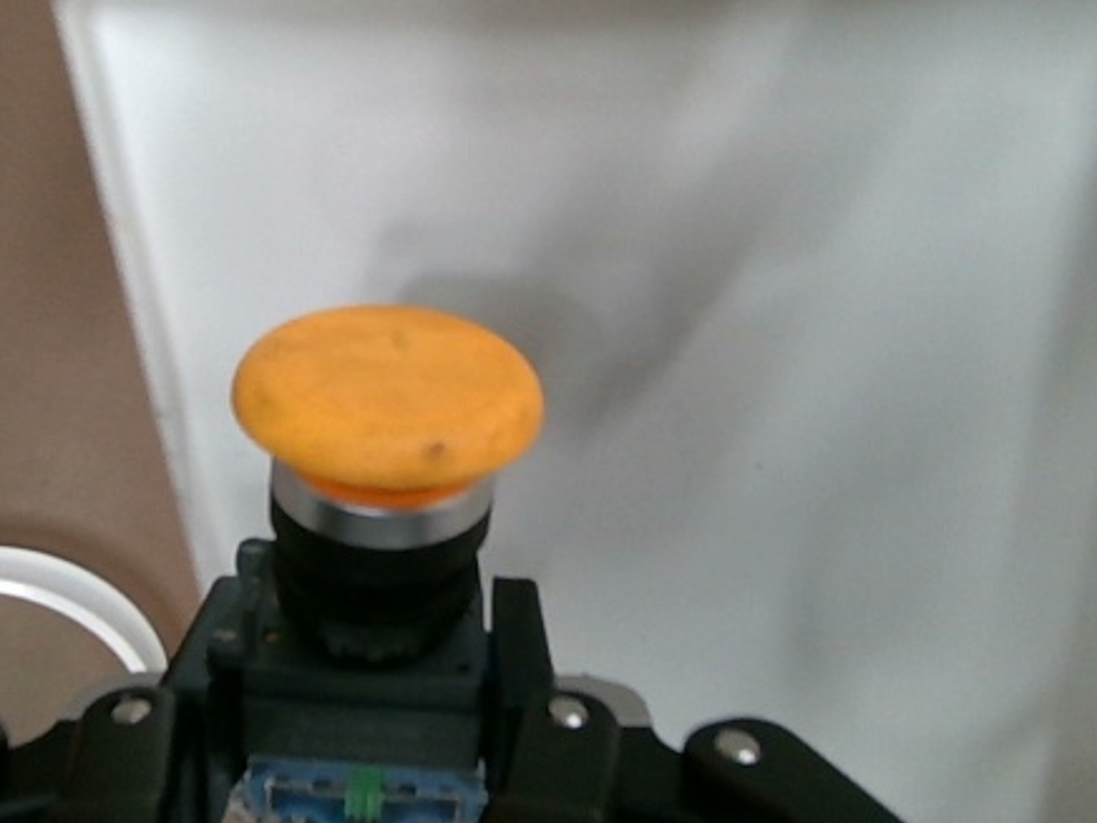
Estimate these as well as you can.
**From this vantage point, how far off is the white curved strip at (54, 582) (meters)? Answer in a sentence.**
The camera sees the white curved strip at (54, 582) at a depth of 0.466 m.

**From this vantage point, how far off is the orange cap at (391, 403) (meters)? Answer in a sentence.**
The camera sees the orange cap at (391, 403) at a depth of 0.118 m.

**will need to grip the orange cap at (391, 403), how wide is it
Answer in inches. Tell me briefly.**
Width-wise, the orange cap at (391, 403) comes in at 1.5 in.

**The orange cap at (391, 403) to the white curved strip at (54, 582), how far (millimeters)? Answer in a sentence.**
Taking depth into account, the orange cap at (391, 403) and the white curved strip at (54, 582) are 414 mm apart.

